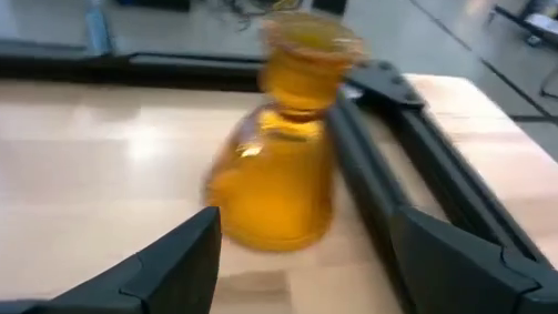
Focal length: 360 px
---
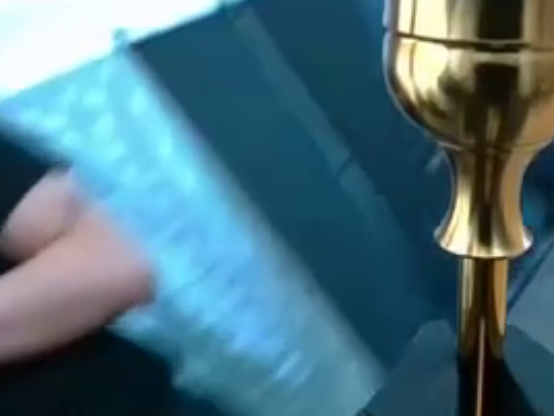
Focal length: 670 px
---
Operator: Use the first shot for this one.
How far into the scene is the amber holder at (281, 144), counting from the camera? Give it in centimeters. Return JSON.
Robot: {"estimate_cm": 15.2}
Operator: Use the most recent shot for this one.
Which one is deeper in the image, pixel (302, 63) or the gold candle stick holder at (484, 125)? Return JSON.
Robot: {"estimate": "pixel (302, 63)"}
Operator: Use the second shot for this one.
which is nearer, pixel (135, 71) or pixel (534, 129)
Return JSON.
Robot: {"estimate": "pixel (534, 129)"}
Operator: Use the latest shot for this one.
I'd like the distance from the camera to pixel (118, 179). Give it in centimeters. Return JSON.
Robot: {"estimate_cm": 230.7}
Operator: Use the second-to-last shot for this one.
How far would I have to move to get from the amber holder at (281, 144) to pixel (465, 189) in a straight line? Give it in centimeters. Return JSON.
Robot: {"estimate_cm": 11.2}
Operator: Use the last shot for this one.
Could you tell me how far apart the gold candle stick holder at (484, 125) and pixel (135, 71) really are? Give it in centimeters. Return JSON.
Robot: {"estimate_cm": 243.8}
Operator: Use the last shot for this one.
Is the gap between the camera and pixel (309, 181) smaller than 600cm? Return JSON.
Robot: {"estimate": true}
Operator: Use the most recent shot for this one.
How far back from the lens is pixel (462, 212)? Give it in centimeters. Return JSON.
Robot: {"estimate_cm": 8.8}
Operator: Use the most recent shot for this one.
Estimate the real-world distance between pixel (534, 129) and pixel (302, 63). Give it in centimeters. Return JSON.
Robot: {"estimate_cm": 273.6}
